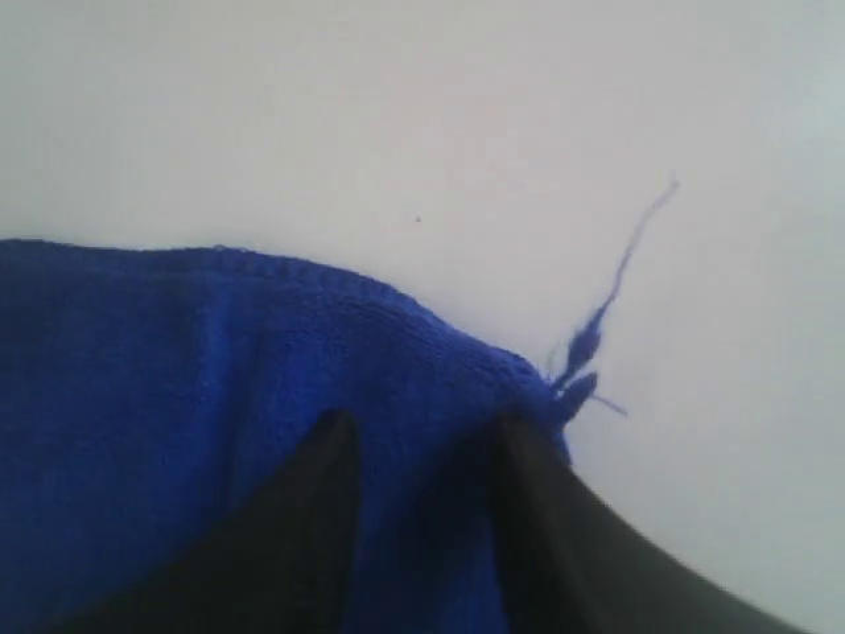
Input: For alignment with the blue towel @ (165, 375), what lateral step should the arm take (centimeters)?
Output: 5.2 cm left
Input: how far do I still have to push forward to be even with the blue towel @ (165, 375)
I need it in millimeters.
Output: About 20 mm
